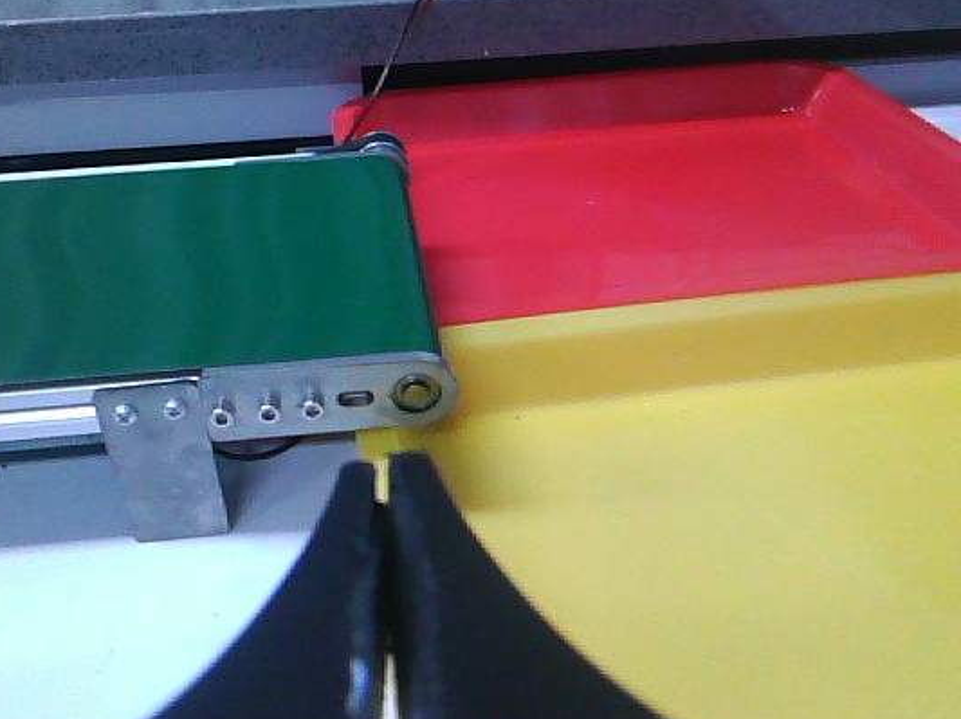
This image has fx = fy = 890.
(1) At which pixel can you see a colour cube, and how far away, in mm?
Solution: not in the image
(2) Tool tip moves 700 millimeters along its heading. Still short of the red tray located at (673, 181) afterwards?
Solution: no
